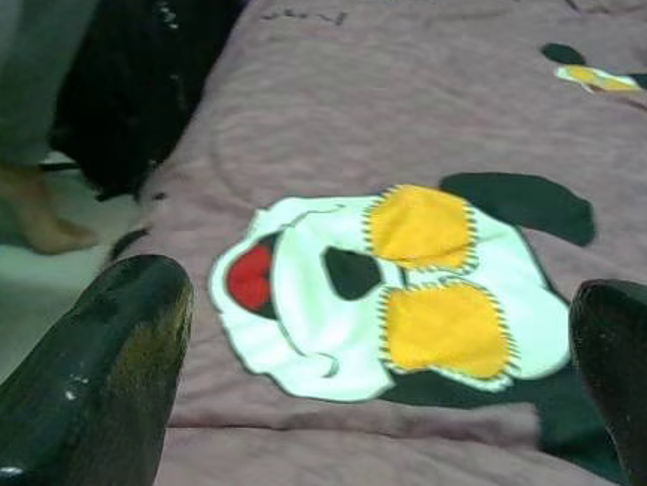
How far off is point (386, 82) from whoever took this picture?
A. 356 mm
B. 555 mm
B.

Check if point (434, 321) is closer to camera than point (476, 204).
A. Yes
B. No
A.

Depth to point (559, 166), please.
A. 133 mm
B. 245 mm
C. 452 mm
C.

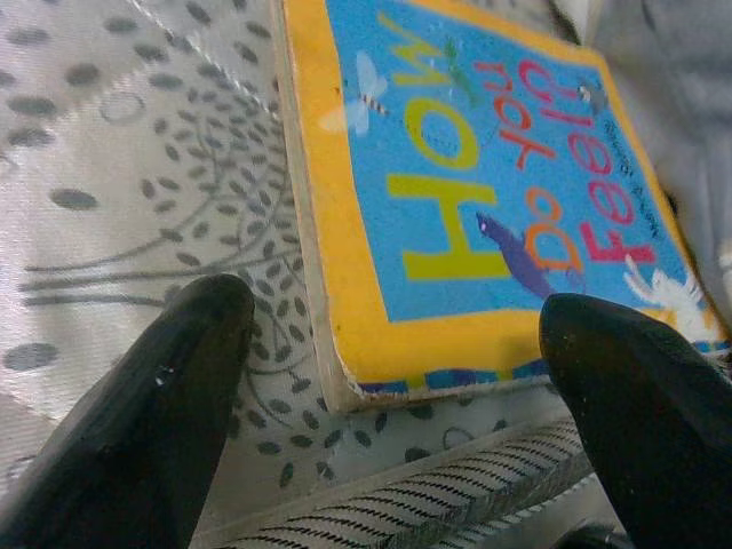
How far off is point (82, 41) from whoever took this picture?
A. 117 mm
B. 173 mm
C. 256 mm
A.

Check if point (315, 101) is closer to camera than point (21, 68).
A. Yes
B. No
B.

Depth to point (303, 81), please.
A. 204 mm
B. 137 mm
B.

